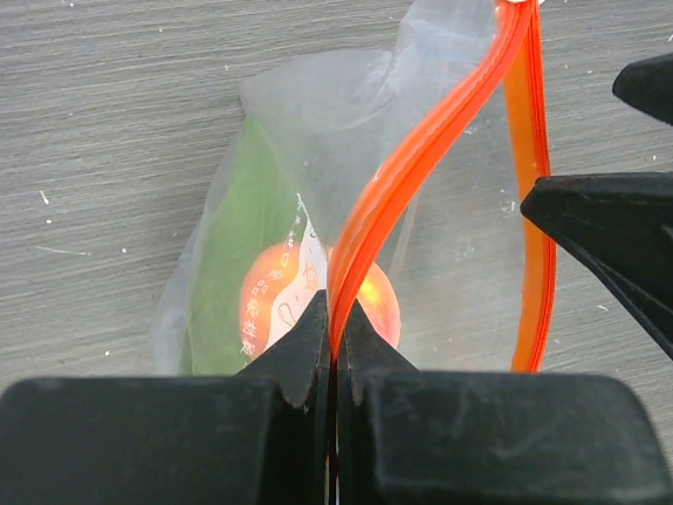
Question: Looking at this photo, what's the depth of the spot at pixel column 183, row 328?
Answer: Roughly 32.8 cm.

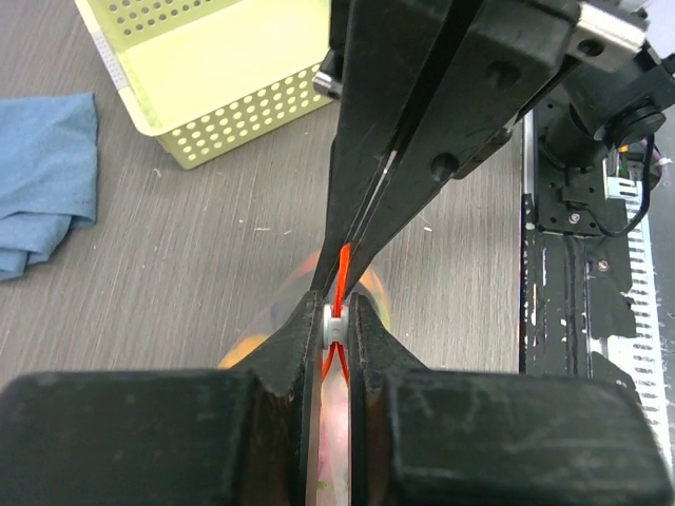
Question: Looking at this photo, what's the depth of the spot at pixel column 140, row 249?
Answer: Roughly 42.2 cm.

